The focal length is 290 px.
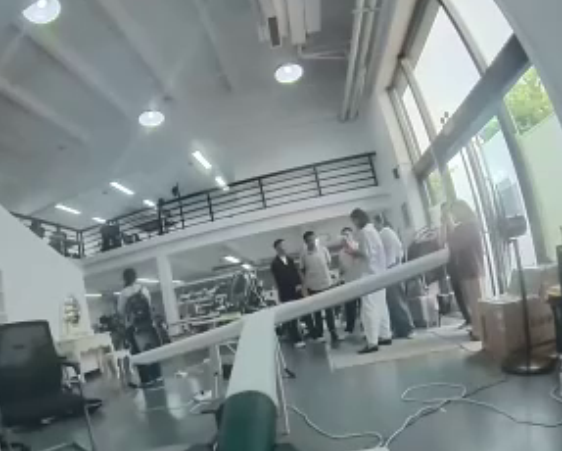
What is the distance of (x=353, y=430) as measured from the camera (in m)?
1.410

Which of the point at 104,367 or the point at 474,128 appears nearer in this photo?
the point at 474,128

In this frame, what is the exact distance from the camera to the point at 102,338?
14.591ft

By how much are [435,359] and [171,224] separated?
20.560 feet

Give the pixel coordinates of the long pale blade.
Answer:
(300, 302)

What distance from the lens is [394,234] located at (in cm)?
379.7

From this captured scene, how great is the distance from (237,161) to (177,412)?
576.9 centimetres

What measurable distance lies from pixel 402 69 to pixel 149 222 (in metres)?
6.192

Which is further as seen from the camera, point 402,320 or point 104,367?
point 104,367

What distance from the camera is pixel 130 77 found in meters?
5.915

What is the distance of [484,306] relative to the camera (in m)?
2.398

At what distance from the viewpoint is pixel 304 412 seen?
1768 mm

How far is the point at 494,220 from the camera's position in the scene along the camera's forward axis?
3.300 meters

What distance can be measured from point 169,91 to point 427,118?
537.3cm

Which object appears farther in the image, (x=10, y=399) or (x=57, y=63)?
(x=57, y=63)

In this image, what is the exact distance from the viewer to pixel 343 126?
678.8 centimetres

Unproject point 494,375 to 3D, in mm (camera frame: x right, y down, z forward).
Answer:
(1616, 1005, 1762)

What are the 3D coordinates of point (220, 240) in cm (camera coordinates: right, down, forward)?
(-132.1, 29.8, 639.9)
